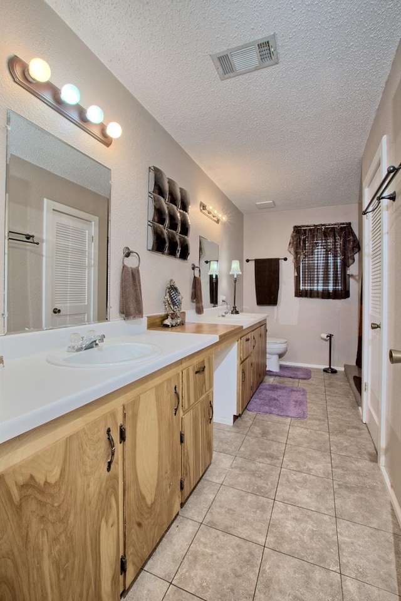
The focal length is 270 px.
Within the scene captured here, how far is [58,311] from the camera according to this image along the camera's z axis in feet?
4.18

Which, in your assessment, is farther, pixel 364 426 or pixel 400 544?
pixel 364 426

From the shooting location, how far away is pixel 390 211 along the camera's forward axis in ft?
5.21

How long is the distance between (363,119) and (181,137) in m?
1.37

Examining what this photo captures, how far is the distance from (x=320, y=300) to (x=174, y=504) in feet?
11.3

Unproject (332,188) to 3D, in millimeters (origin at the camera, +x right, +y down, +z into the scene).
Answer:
(1593, -1351, 3273)

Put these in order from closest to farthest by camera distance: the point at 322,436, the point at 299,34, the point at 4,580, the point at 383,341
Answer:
the point at 4,580 < the point at 299,34 < the point at 383,341 < the point at 322,436

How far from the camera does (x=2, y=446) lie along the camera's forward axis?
56cm

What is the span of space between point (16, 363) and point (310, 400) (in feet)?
8.78

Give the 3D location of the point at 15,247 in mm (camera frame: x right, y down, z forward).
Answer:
(-739, -212, 1086)

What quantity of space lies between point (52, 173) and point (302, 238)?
352cm

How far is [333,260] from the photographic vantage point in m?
3.83

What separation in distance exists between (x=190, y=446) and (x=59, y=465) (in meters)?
0.82

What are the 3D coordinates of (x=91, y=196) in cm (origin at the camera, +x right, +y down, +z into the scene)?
(-59, -56, 146)

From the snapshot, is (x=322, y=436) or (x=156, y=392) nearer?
(x=156, y=392)

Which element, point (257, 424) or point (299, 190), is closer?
point (257, 424)

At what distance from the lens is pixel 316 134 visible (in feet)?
7.14

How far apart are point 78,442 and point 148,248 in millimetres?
1427

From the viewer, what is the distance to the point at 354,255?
3.77 meters

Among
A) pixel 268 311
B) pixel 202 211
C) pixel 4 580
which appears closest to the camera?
pixel 4 580

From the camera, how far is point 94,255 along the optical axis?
147cm

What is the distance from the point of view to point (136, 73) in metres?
1.59

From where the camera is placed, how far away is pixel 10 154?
3.46ft
